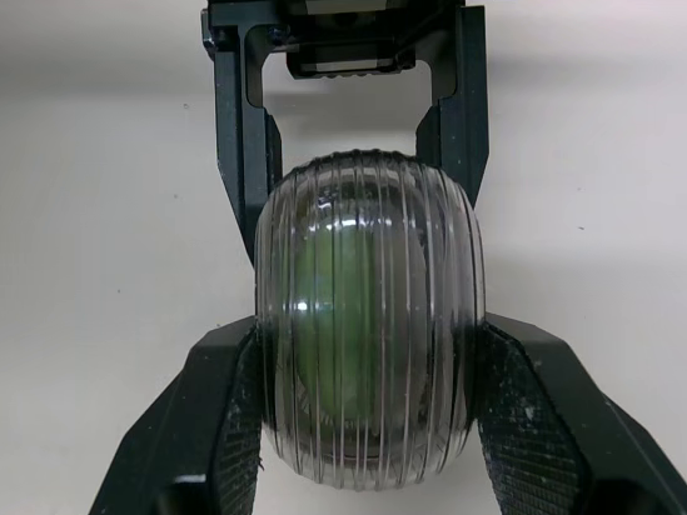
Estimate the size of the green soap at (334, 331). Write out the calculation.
Physical size ~ 3.4 cm
Opposite edges: (330, 224), (339, 424)
Size in the image = sqrt((339 - 330)**2 + (424 - 224)**2) = 200 px
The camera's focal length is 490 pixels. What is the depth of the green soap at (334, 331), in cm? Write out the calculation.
Distance from the camera = focal length * physical size / size in the image = 490 * 3.4 / 200 = 8.3 cm
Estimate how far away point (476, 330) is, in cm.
8.8
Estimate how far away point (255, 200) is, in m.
0.137
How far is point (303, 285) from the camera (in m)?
0.085
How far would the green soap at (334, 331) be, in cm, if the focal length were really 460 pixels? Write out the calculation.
Distance from the camera = focal length * physical size / size in the image = 460 * 3.4 / 200 = 7.8 cm
